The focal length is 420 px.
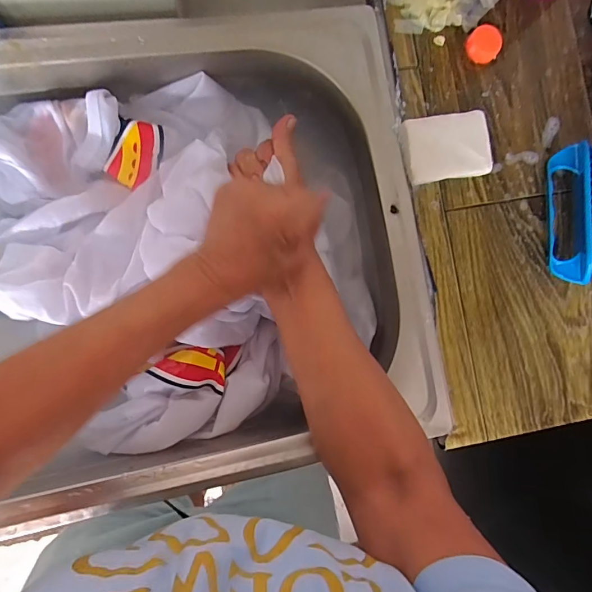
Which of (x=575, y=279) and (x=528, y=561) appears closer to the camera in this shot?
(x=575, y=279)

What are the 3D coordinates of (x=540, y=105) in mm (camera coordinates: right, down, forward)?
(241, -188, 413)

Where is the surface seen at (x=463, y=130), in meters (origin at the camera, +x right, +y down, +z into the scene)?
(0.154, -0.152, 0.384)

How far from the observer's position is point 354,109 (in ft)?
1.275

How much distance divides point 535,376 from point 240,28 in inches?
16.65

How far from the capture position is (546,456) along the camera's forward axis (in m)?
0.741

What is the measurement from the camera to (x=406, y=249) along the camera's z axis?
385 mm

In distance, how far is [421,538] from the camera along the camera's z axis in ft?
0.840

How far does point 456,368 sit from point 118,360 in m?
0.290

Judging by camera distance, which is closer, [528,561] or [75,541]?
[75,541]

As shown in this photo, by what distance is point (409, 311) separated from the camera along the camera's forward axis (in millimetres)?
383

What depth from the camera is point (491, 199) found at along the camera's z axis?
400mm

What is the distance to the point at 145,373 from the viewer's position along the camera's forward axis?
38.6 cm

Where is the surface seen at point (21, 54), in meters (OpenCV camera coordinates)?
(-0.229, -0.201, 0.349)

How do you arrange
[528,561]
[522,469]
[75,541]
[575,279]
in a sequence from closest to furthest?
[575,279], [75,541], [528,561], [522,469]

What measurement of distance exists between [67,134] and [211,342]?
234mm

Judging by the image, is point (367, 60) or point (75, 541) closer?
point (367, 60)

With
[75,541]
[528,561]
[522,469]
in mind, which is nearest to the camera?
[75,541]

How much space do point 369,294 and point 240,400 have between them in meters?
0.167

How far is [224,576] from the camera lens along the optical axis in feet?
0.667

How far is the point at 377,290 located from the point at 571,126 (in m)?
0.251

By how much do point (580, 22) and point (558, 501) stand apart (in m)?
0.693

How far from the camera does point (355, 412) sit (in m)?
0.313
